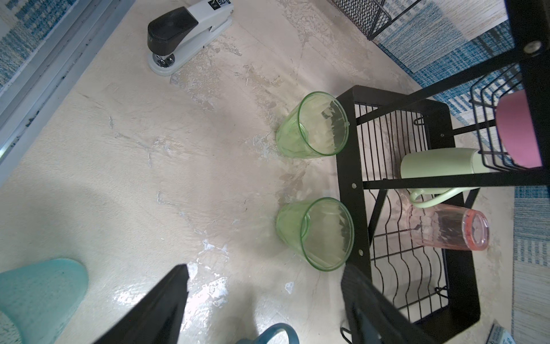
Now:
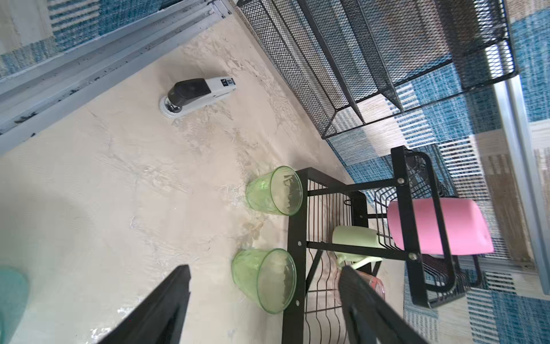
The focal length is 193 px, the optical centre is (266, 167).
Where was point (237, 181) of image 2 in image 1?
[262, 129]
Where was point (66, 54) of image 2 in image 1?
[47, 40]
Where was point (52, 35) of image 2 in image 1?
[17, 20]
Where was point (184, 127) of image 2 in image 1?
[185, 82]
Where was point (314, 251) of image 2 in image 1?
[375, 192]
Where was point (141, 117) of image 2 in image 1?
[134, 83]
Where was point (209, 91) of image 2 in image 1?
[195, 22]
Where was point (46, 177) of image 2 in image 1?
[65, 171]
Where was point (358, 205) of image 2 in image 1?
[436, 120]
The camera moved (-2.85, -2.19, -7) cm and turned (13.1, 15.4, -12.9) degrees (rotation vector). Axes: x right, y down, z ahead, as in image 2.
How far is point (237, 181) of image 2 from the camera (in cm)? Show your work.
Same point in image 1: (262, 129)
Lens distortion: small
With the camera's turn undone = (262, 129) rotated by (-13.1, -15.4, 12.9) degrees = (213, 167)
Disparity in x = 213 − 237 = -24 px
Pixels from centre = 213 − 266 = -53 px
Depth = (focal length × move right − pixels from centre × move ahead) / disparity = (193 × (-2.85) − (-53) × (-7)) / (-24) = (-550.05 − 371) / (-24) = -921.05 / (-24) = 38.4 cm
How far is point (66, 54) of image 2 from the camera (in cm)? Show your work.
Same point in image 1: (47, 40)
Lens distortion: small, but non-square pixels can throw off triangulation
Depth by eye ≈ 28.4 cm
